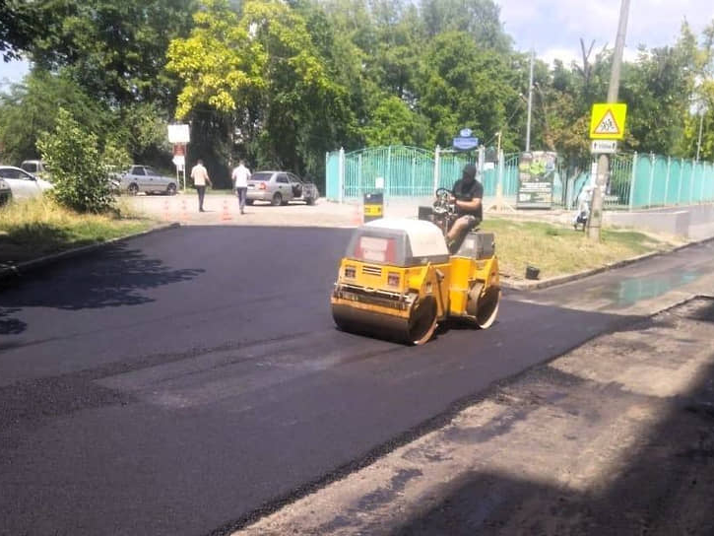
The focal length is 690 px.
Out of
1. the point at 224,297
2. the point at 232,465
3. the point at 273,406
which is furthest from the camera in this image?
the point at 224,297

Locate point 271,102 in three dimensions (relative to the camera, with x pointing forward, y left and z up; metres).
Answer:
(41.26, 5.13, 9.88)

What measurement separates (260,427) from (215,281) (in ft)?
20.5

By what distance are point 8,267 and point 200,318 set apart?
14.2 ft

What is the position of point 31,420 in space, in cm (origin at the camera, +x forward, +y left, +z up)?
(514, 244, -114)

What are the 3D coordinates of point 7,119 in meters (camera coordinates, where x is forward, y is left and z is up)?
(38.56, 19.61, 8.31)

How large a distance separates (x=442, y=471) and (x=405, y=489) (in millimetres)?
405

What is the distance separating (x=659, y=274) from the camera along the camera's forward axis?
618 inches

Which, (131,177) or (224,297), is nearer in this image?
(224,297)

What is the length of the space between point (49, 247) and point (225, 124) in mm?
32318

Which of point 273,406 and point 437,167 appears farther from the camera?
point 437,167

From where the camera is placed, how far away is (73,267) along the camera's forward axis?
11976 millimetres

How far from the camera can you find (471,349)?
26.3 feet

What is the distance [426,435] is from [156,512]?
2.21 m

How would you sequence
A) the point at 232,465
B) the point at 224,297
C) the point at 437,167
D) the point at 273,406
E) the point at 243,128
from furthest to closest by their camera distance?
the point at 243,128, the point at 437,167, the point at 224,297, the point at 273,406, the point at 232,465

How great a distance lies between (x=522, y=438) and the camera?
17.6 feet

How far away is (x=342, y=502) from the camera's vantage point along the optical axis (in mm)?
4203

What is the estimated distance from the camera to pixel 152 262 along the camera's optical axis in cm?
1282

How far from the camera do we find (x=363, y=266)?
778cm

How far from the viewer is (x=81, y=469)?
4.37 metres

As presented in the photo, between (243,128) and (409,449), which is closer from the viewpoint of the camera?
(409,449)

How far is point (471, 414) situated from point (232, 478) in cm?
230

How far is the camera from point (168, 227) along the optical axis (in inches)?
704
